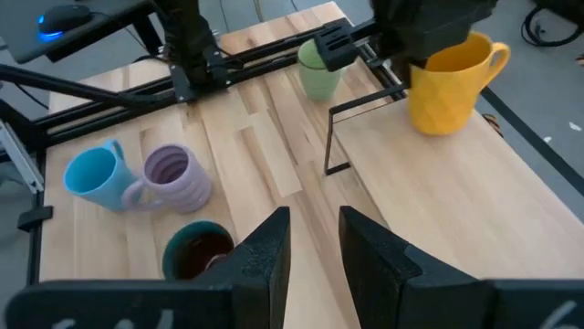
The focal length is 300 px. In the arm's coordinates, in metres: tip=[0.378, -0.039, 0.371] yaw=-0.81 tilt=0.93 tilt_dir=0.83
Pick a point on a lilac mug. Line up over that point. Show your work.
Lilac mug: at (162, 174)
Where the gripper would land: (322, 318)
Gap right in the picture ≈ -0.254 m
Gap up in the picture ≈ 0.212 m
Picture right, in the arm's axes = (cos(yaw), sin(yaw)) = (cos(-0.81), sin(-0.81)) = (0.689, -0.724)
Picture up, in the arm's axes = (-sin(yaw), cos(yaw)) = (0.724, 0.689)
Move = gap right · picture right + gap up · picture up = -0.254 · (0.689, -0.724) + 0.212 · (0.724, 0.689) = (-0.022, 0.330) m
Goal = tip + move = (0.378, -0.039) + (-0.022, 0.330) = (0.356, 0.291) m
Length of the move = √((-0.022)² + 0.330²) = 0.331 m
Lined up to begin with (within 0.02 m)? 0.331 ≥ 0.02, so no
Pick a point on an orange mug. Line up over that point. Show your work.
Orange mug: at (434, 100)
Where the gripper would land: (322, 318)
Gap right in the picture ≈ 0.141 m
Gap up in the picture ≈ 0.202 m
Picture right, in the arm's axes = (cos(yaw), sin(yaw)) = (cos(-0.81), sin(-0.81)) = (0.689, -0.724)
Picture up, in the arm's axes = (-sin(yaw), cos(yaw)) = (0.724, 0.689)
Move = gap right · picture right + gap up · picture up = 0.141 · (0.689, -0.724) + 0.202 · (0.724, 0.689) = (0.243, 0.037) m
Goal = tip + move = (0.378, -0.039) + (0.243, 0.037) = (0.621, -0.002) m
Length of the move = √(0.243² + 0.037²) = 0.246 m
Lined up to begin with (within 0.02 m)? 0.246 ≥ 0.02, so no
